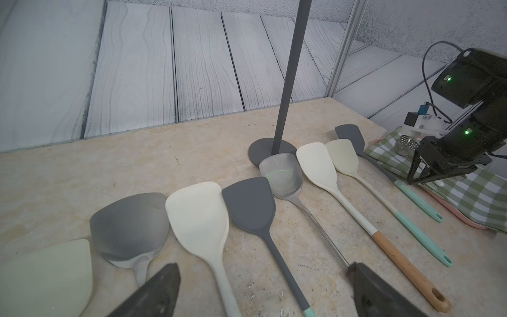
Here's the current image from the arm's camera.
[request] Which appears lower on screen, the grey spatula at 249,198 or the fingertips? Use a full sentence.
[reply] In the image, the fingertips appear lower than the grey spatula at 249,198.
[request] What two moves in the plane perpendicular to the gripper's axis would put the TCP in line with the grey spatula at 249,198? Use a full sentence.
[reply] To center the grey spatula at 249,198 on the tool axis, the gripper moves 1.8 cm to the left and 9.9 cm down.
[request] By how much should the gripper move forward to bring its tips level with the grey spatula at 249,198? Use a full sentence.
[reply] For the fingertips to be even with the grey spatula at 249,198, the arm must advance 19.4 cm.
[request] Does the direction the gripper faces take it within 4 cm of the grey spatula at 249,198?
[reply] No
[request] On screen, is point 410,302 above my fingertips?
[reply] No.
